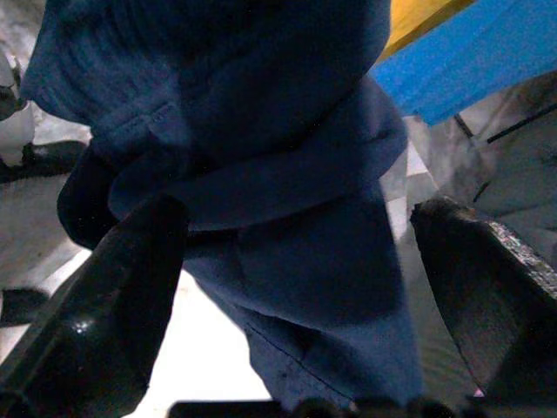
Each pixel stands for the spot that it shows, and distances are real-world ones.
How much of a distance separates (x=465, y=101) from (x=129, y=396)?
925mm

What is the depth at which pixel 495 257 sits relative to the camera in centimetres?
7.1

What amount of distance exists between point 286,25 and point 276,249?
6.2 cm

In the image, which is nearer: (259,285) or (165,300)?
(165,300)

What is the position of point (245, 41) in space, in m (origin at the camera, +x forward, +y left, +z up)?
(0.087, 0.008, 0.041)

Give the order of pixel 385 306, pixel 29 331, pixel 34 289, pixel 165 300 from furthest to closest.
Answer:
pixel 34 289
pixel 385 306
pixel 165 300
pixel 29 331

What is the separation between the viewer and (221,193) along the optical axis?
101mm

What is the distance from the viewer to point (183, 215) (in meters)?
0.10

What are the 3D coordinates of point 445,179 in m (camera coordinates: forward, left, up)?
(1.104, -0.526, 0.081)

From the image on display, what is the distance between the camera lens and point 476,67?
2.292ft

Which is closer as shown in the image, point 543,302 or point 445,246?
point 543,302

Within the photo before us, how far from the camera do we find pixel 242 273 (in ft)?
0.38

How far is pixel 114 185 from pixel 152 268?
0.07 metres

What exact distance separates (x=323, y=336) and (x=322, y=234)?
4.2 centimetres

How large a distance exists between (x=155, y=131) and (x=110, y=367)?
74 mm

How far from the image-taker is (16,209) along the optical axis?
0.65 m

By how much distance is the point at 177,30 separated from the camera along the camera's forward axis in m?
0.10

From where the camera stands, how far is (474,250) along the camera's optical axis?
76 mm

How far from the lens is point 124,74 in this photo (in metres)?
0.11

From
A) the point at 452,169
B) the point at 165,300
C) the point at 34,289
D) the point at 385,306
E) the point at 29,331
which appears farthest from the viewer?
the point at 452,169

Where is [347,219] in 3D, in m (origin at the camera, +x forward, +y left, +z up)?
(0.103, -0.020, -0.004)

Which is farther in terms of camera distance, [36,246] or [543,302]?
[36,246]

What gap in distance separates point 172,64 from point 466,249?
9.3 centimetres
